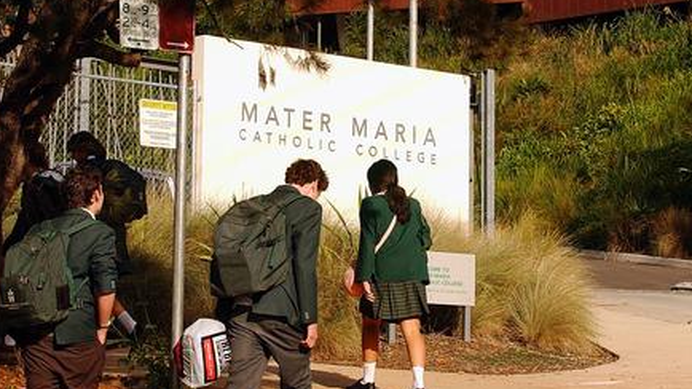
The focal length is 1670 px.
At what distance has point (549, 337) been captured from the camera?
48.5 ft

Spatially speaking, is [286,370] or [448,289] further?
[448,289]

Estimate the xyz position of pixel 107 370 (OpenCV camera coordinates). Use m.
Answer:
(-1.68, 1.24, 11.82)

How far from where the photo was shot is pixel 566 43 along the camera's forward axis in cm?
3578

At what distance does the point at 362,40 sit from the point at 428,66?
2.60 meters

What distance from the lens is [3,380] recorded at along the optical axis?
1071cm

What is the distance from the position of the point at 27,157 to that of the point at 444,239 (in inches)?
204

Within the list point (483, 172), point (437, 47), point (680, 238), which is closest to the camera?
point (483, 172)

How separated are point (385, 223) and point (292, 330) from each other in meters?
3.04

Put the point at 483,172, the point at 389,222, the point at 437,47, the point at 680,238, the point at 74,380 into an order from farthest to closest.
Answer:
the point at 437,47
the point at 680,238
the point at 483,172
the point at 389,222
the point at 74,380

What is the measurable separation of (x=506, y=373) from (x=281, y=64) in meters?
4.20

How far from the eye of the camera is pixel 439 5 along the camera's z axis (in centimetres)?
1079

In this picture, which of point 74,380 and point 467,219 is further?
point 467,219

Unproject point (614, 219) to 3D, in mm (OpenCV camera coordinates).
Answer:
(4389, 404, 27269)

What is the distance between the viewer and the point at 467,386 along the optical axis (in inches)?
500

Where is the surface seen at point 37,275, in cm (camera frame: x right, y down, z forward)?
(-151, 40, 823)

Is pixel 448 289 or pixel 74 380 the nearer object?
pixel 74 380

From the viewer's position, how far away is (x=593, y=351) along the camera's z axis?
14901 millimetres

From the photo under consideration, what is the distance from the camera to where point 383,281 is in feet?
38.4

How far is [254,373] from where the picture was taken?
859 centimetres

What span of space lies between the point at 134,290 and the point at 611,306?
7192mm

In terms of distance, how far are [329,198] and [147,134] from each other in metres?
5.09

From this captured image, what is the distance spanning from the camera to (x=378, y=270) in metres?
11.7
